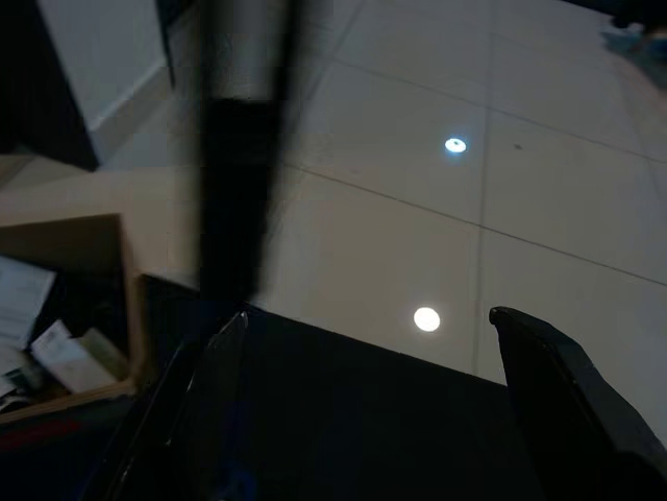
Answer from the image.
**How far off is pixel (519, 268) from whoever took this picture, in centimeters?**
87.9 cm from the camera.

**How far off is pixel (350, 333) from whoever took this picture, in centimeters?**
74.7 cm from the camera.

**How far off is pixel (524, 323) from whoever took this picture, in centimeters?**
9.5 cm from the camera.

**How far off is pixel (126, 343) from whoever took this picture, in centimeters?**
60.4 cm from the camera.

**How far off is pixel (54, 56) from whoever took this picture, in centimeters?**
69.5 cm from the camera.

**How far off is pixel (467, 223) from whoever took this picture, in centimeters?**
92.9 cm from the camera.

